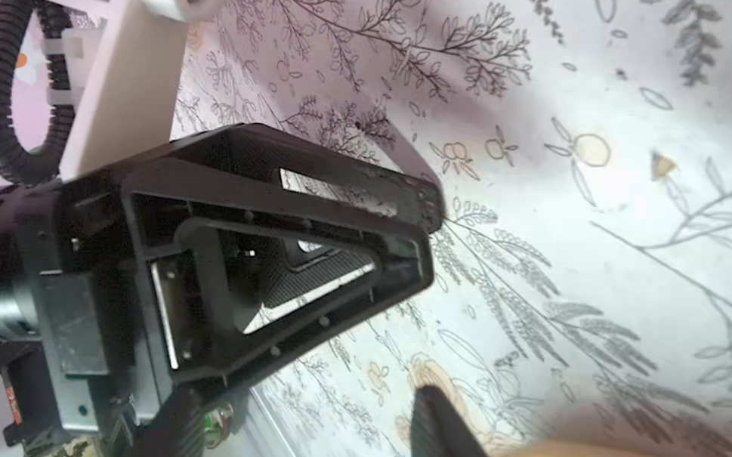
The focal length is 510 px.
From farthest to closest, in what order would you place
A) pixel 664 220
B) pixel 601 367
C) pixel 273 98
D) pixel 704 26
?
pixel 273 98
pixel 601 367
pixel 664 220
pixel 704 26

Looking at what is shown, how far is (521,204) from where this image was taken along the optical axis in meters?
0.154

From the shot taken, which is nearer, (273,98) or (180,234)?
(180,234)

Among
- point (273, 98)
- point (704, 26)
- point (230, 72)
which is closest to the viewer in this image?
point (704, 26)

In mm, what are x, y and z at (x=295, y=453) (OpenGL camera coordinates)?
(-52, -142, -382)

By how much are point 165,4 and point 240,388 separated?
0.321ft

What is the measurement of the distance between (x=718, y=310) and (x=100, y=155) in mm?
160

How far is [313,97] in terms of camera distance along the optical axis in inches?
8.23

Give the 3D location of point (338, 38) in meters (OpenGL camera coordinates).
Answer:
(-0.011, 0.067, -0.183)

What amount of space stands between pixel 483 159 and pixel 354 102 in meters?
0.058

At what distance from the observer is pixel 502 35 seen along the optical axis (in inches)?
5.34

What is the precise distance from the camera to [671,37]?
0.109 meters

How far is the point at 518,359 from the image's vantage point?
181 millimetres

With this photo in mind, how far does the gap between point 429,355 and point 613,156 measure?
0.372 feet

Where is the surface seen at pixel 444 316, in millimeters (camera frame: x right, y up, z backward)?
(27, -28, -201)

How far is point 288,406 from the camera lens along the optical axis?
1.194 ft

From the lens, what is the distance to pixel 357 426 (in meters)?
0.290

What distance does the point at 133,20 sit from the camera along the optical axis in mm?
124

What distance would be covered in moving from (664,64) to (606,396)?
8.9 centimetres

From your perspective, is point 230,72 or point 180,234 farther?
point 230,72

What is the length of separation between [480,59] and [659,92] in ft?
0.149

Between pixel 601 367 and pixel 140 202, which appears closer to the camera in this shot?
pixel 140 202

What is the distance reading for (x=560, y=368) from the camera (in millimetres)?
170
